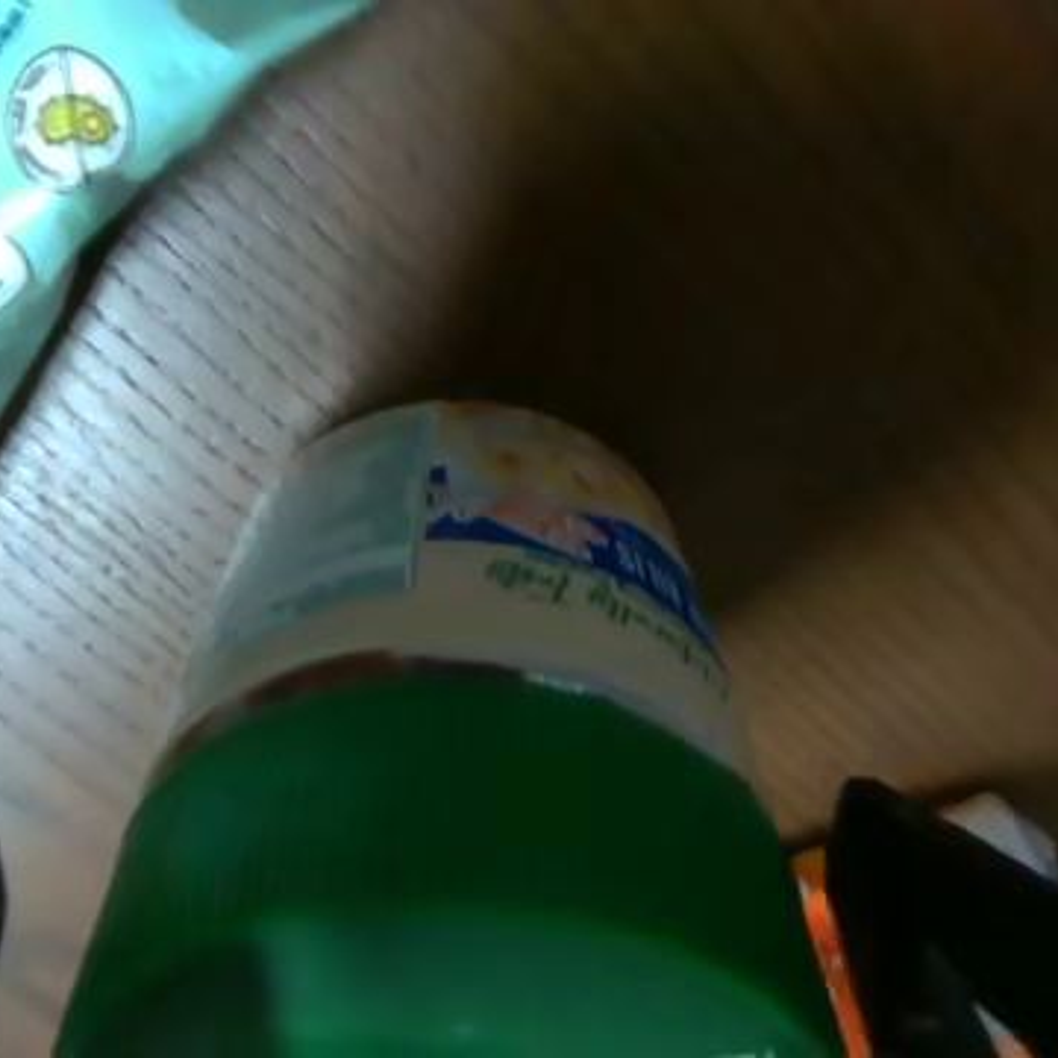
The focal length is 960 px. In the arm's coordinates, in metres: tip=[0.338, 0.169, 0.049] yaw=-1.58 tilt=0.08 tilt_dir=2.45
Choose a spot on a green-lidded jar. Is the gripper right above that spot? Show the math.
Green-lidded jar: at (462, 648)
Where the gripper would land: (414, 566)
Offset right in the image ≈ 0.006 m
Offset up in the image ≈ 0.027 m, ignoring height (the point only appears below the landing spot because of the viewpoint)
Image right, in the arm's axes = (cos(yaw), sin(yaw)) = (cos(-1.58), sin(-1.58)) = (-0.009, -1.000)
Image up, in the arm's axes = (-sin(yaw), cos(yaw)) = (1.000, -0.009)
Move = offset right × image right + offset up × image up = 0.006 × (-0.009, -1.000) + 0.027 × (1.000, -0.009) = (0.027, -0.006) m
Target = tip + move = (0.338, 0.169) + (0.027, -0.006) = (0.365, 0.163) m
Length of the move = √(0.027² + (-0.006)²) = 0.028 m
Lined up (within 0.02 m)? 0.028 ≥ 0.02, so no
